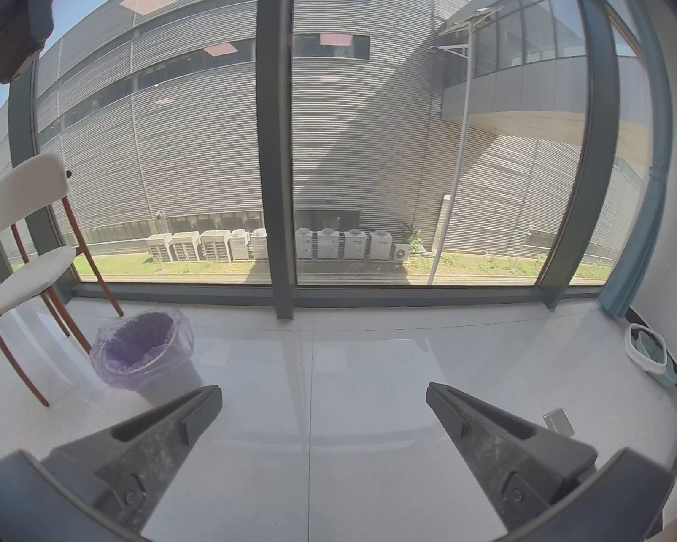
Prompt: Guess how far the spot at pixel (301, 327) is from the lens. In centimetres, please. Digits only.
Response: 78

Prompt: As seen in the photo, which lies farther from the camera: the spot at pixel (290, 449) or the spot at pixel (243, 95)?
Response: spot at pixel (243, 95)

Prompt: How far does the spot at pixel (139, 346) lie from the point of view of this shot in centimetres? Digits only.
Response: 44

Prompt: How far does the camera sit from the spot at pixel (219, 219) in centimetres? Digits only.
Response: 79

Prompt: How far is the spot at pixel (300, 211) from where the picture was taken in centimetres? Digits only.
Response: 78

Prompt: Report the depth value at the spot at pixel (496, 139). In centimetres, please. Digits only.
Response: 62

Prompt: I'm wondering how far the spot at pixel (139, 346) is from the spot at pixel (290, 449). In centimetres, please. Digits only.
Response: 49

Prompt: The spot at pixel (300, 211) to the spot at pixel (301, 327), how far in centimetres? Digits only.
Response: 43

